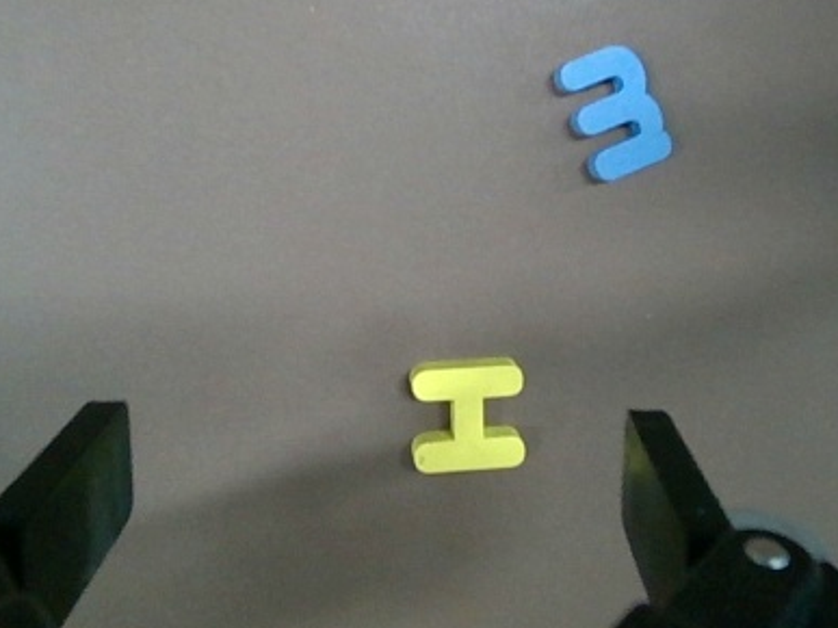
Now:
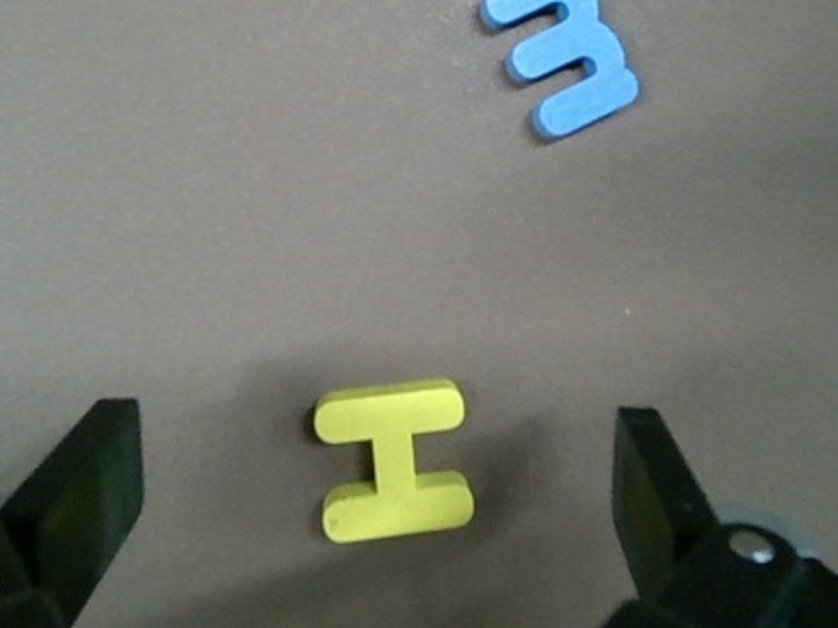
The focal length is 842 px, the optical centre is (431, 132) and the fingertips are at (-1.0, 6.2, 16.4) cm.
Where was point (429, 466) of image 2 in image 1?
[494, 421]
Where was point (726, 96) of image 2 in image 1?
[742, 153]
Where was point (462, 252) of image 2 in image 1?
[527, 262]
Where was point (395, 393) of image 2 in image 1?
[471, 366]
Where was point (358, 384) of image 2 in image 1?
[440, 354]
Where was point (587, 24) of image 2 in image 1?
[637, 95]
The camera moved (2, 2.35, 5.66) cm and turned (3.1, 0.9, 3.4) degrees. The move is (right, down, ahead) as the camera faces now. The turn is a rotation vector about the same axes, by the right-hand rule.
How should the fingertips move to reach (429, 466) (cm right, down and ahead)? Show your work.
Match in image 1: (494, 421)
Lens distortion: small
With the camera's turn undone = (494, 421) rotated by (-3.1, -0.9, -3.4) degrees = (501, 469)
Parallax in x = 501 - 429 = 72 px
Pixels from centre = 501 - 431 = 70 px
Depth = (focal length * move right - pixels from centre * move ahead) / parallax = (842 * 2 - 70 * 5.66) / 72 = (1684 - 396.2) / 72 = 1287.8 / 72 = 17.9 cm
Right of the camera = (x - centre x) * depth / focal length = (429 - 431) * 17.9 / 842 = 0.0 cm
Down from the camera = (y - centre y) * depth / focal length = (466 - 132) * 17.9 / 842 = 7.1 cm
Offset = (right, down, depth) - fingertips = (0.0, 7.1, 17.9) - (-1.0, 6.2, 16.4) = (1.0, 0.9, 1.5) cm
Between the fingers? maybe
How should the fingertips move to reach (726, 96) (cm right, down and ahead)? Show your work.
Match in image 1: (742, 153)
Lens distortion: small
With the camera's turn undone = (742, 153) rotated by (-3.1, -0.9, -3.4) degrees = (730, 180)
Parallax in y = 180 - 96 = 84 px
Pixels from centre = 180 - 132 = 48 px
Depth = (focal length * move down - pixels from centre * move ahead) / parallax = (842 * 2.35 - 48 * 5.66) / 84 = (1978.7 - 271.68) / 84 = 1707.02 / 84 = 20.3 cm
Right of the camera = (x - centre x) * depth / focal length = (726 - 431) * 20.3 / 842 = 7.1 cm
Down from the camera = (y - centre y) * depth / focal length = (96 - 132) * 20.3 / 842 = -0.9 cm
Offset = (right, down, depth) - fingertips = (7.1, -0.9, 20.3) - (-1.0, 6.2, 16.4) = (8.1, -7.1, 3.9) cm
Between the fingers? no
